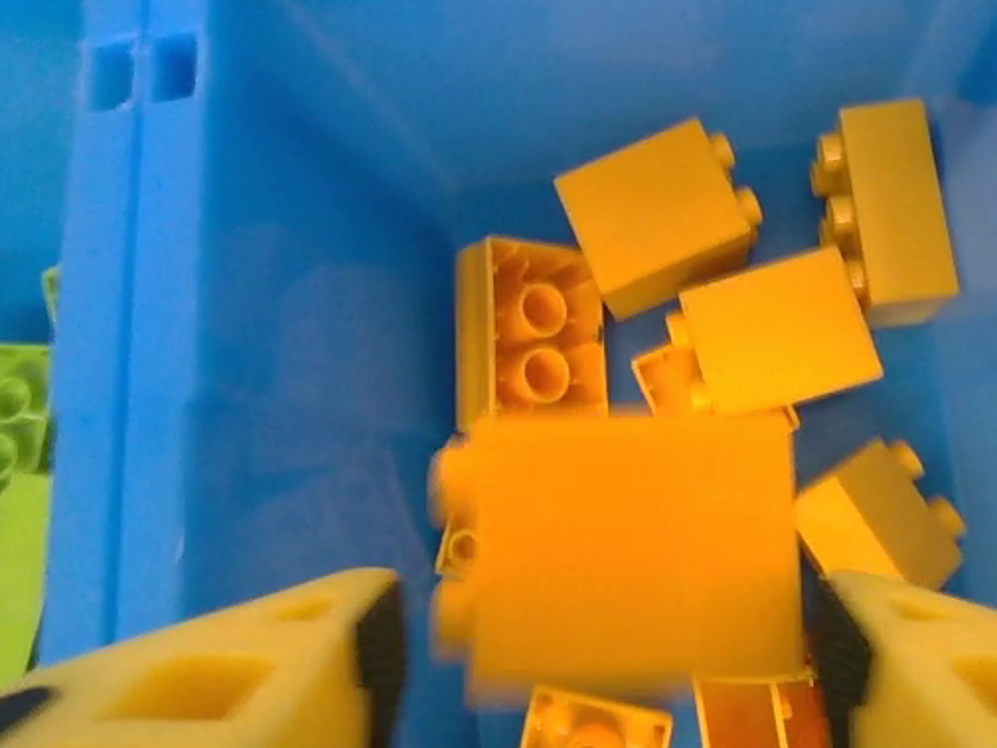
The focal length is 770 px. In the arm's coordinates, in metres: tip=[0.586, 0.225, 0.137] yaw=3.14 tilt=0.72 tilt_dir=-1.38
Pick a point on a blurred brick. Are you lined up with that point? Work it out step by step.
Blurred brick: pixel (628, 541)
Spot straight below the gripper: (614, 603)
Gap right in the image ≈ 0.002 m
Gap up in the image ≈ 0.008 m
Image right, in the arm's axes = (cos(yaw), sin(yaw)) = (cos(3.14), sin(3.14)) = (-1.000, 0.002)
Image up, in the arm's axes = (-sin(yaw), cos(yaw)) = (-0.002, -1.000)
Move = gap right · image right + gap up · image up = 0.002 · (-1.000, 0.002) + 0.008 · (-0.002, -1.000) = (-0.002, -0.008) m
Goal = tip + move = (0.586, 0.225) + (-0.002, -0.008) = (0.584, 0.217) m
Distance to move = √((-0.002)² + (-0.008)²) = 0.008 m
Lined up (within 0.02 m)? 0.008 < 0.02, so yes
